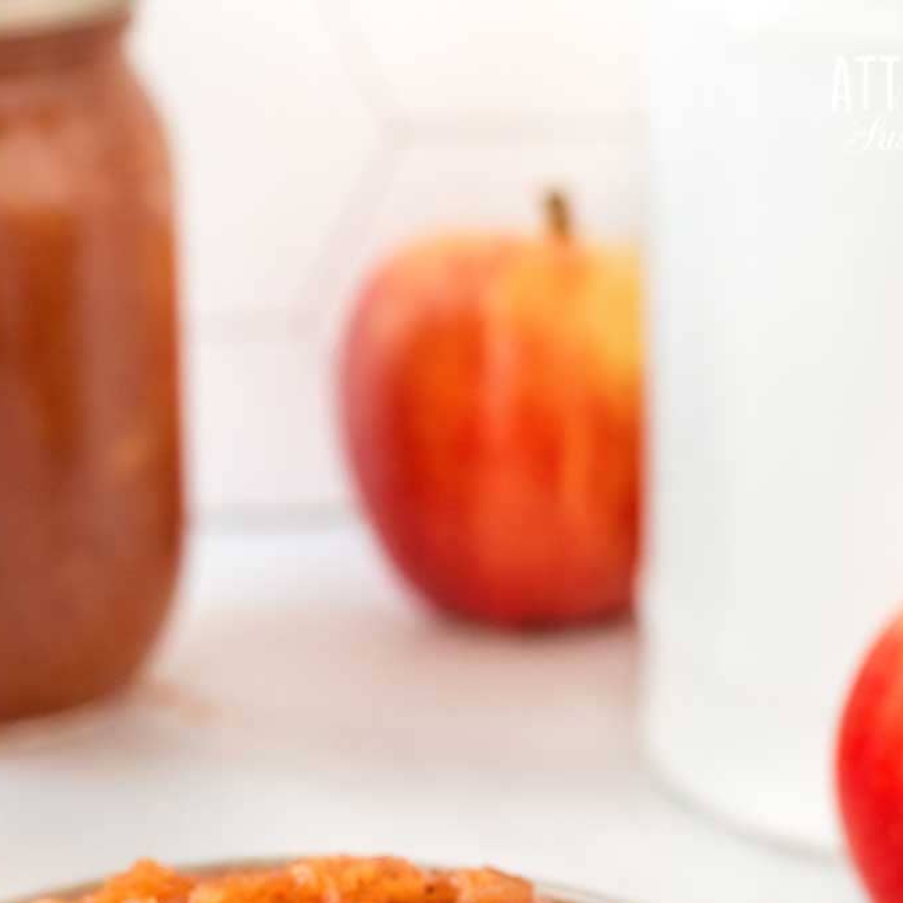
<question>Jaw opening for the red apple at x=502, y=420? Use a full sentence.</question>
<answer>The real-world width of the red apple at x=502, y=420 is close to 7.2 centimetres.</answer>
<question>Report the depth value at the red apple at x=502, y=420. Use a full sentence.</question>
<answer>In this image, the depth of the red apple at x=502, y=420 is roughly 74.0 centimetres.</answer>
